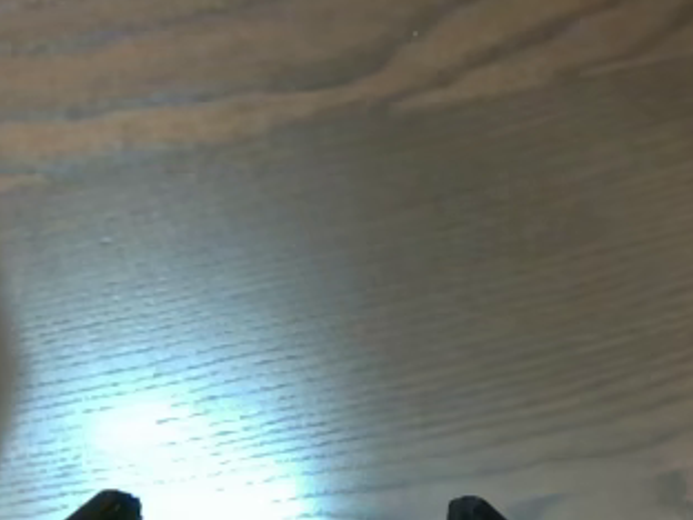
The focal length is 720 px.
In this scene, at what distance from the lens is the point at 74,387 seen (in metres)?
0.295

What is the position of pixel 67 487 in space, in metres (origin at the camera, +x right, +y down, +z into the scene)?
(-0.122, 0.100, 0.304)

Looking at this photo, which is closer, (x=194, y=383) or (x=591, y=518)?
(x=194, y=383)

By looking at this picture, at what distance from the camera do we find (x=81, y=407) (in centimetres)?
29.7

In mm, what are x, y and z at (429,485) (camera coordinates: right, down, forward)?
(37, 101, 323)

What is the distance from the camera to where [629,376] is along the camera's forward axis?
1.057 feet

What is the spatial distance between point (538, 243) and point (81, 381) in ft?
0.653

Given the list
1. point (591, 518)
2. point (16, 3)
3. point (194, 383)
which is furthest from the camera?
point (591, 518)

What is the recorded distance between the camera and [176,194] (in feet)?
0.929

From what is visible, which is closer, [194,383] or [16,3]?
[16,3]

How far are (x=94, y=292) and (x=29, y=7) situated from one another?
11.1cm

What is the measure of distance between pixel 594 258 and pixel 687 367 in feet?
0.222

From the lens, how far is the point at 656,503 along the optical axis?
337 millimetres

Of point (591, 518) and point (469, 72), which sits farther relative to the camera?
point (591, 518)

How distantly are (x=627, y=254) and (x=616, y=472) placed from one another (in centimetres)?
10.0

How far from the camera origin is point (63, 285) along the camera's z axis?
285 mm

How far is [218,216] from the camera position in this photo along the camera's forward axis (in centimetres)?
28.7

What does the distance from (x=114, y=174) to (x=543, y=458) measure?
22.2 cm

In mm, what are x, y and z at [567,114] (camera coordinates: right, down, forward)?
(87, -57, 295)

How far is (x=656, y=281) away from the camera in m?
0.314

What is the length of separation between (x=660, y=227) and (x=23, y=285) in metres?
0.263

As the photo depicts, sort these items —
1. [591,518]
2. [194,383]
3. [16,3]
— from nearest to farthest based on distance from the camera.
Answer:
[16,3] → [194,383] → [591,518]

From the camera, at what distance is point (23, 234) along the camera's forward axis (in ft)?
0.916
